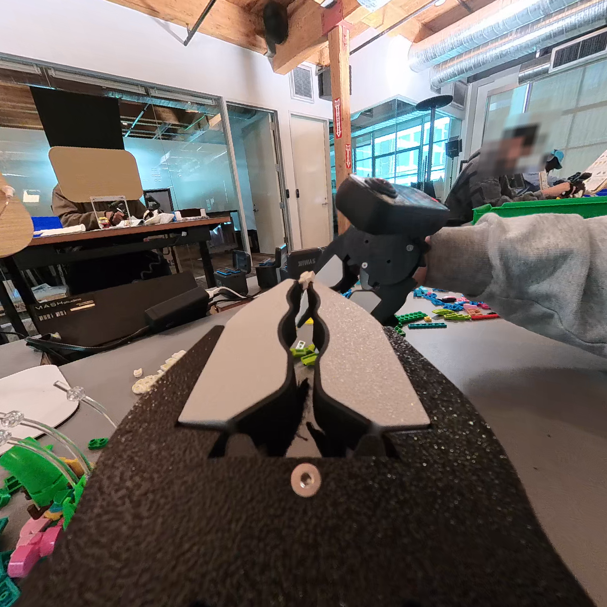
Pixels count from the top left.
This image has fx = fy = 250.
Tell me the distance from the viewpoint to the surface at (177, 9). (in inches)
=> 117.6 inches.
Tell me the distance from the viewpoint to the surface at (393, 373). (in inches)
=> 3.0 inches.
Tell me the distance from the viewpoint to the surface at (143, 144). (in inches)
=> 124.3 inches.
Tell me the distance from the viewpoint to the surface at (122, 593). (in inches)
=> 1.5 inches.
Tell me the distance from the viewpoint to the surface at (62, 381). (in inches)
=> 11.6 inches.
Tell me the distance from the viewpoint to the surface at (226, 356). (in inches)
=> 3.2 inches.
